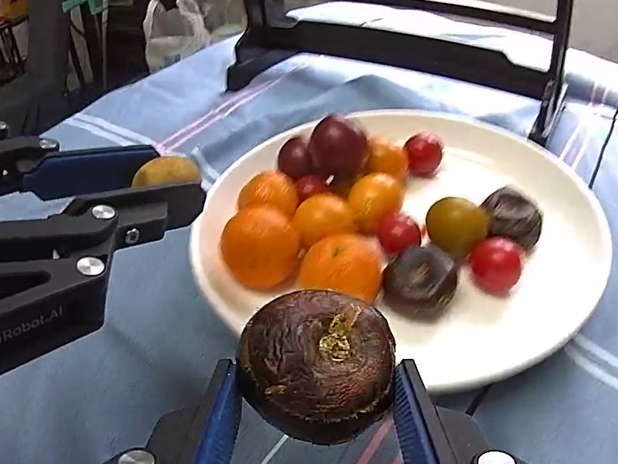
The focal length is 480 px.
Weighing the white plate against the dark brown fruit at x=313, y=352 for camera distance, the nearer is the dark brown fruit.
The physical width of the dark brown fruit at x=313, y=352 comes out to 4.0 cm.
